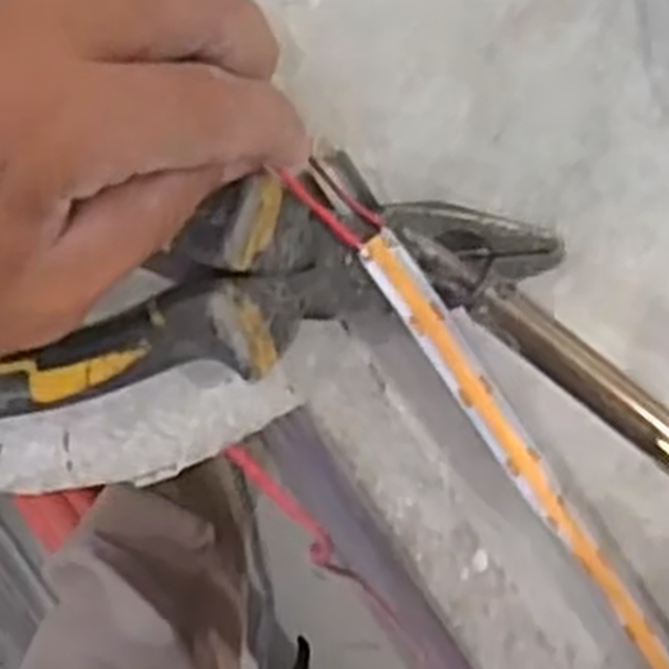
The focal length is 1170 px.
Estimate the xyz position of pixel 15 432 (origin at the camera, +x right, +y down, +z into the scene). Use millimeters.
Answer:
(-79, 24, 288)

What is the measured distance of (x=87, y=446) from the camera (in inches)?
11.53

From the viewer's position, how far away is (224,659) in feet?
2.528

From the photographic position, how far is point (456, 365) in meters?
0.289

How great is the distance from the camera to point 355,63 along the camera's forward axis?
0.970 ft

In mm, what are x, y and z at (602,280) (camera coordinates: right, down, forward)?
(72, -15, 322)

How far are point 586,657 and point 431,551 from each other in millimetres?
55

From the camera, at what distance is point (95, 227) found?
234mm

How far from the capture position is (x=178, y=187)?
9.68 inches

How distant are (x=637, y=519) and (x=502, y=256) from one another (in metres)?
0.092

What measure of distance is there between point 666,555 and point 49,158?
217 mm

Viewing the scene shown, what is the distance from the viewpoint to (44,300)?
9.06 inches

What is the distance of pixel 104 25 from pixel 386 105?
0.355ft

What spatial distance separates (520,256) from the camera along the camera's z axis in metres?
0.287

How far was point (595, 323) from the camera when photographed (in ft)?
1.062

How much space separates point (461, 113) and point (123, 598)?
476mm

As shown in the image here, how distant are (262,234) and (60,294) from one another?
2.11 inches

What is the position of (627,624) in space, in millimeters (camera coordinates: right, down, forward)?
(77, 76, 331)
